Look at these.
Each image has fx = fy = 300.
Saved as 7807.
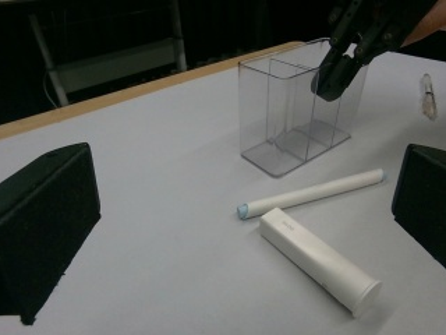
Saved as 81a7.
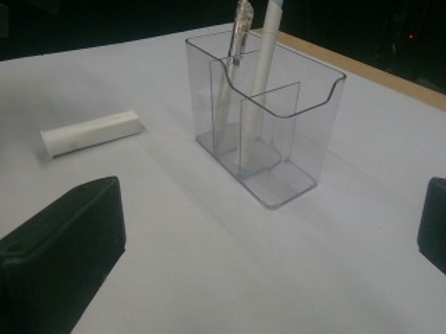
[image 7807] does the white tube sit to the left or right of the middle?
right
